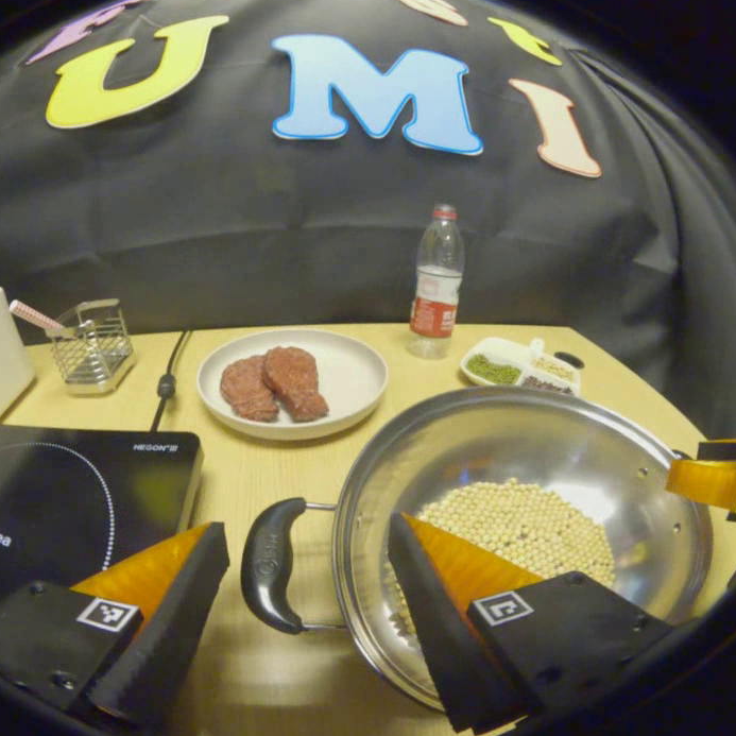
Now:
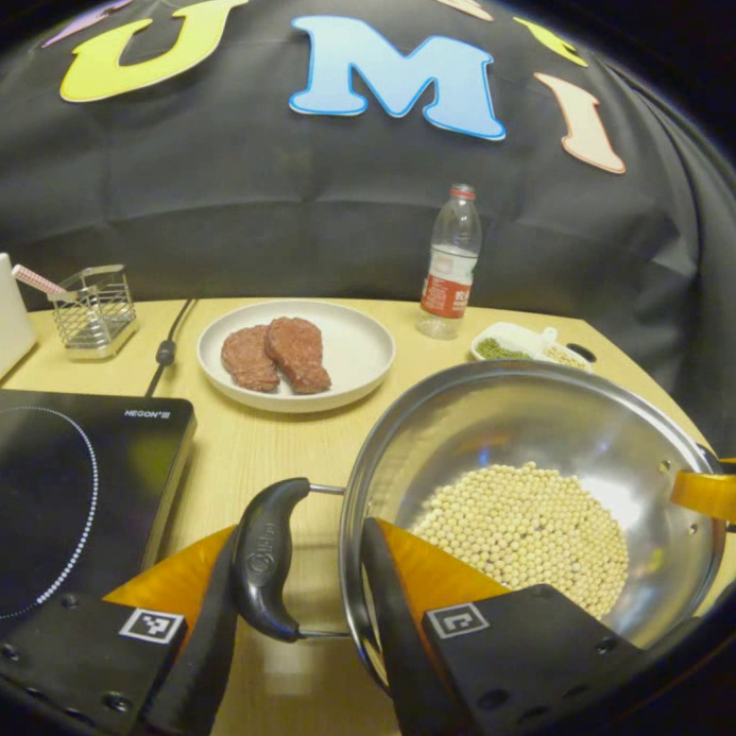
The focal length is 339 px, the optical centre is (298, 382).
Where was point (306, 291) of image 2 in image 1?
[298, 318]
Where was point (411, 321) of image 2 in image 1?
[401, 342]
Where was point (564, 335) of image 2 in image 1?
[551, 344]
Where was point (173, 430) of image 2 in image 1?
[181, 462]
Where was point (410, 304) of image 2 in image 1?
[400, 326]
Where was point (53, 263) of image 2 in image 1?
[48, 296]
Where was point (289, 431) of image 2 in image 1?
[291, 458]
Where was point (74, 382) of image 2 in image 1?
[77, 417]
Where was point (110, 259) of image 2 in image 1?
[105, 293]
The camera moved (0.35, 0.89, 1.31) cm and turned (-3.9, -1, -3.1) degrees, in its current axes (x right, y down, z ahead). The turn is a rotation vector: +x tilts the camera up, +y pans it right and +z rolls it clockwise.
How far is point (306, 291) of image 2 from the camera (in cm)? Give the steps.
In image 1: (298, 318)
Lens distortion: too large to triangulate
Depth by eye ≈ 53.7 cm
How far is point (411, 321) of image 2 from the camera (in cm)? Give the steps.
In image 1: (401, 342)
Lens distortion: too large to triangulate
Depth by eye ≈ 47.0 cm
